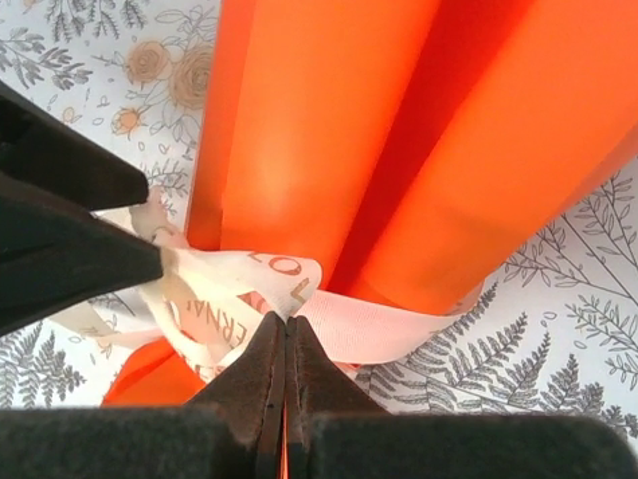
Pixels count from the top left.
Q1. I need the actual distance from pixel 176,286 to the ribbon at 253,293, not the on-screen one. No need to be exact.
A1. The Euclidean distance from pixel 176,286 to the ribbon at 253,293 measures 4 centimetres.

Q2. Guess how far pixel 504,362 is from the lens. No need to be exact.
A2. In this image, the depth of pixel 504,362 is roughly 24 centimetres.

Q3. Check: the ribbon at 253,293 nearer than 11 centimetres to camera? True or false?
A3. False.

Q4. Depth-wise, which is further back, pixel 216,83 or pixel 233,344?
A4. For pixel 216,83 versus pixel 233,344, the deeper object is pixel 216,83.

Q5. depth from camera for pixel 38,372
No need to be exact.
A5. From the lens, pixel 38,372 is about 32 centimetres away.

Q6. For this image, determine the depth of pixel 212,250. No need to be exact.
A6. The camera sees pixel 212,250 at a depth of 21 centimetres.

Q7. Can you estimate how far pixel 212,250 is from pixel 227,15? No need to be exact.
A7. Pixel 227,15 and pixel 212,250 are 9 centimetres apart.

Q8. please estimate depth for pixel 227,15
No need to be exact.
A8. From the lens, pixel 227,15 is about 21 centimetres away.

